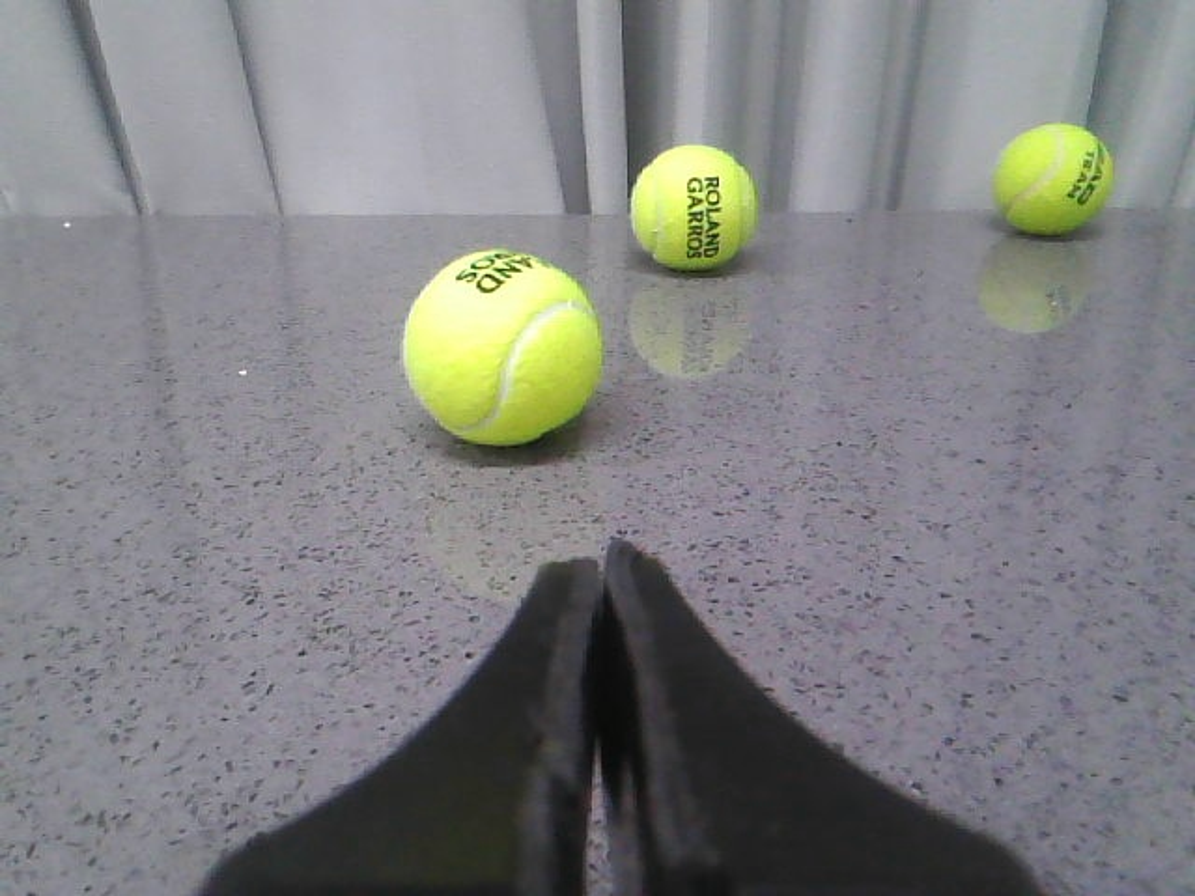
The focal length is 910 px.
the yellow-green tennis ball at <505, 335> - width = 66 millimeters
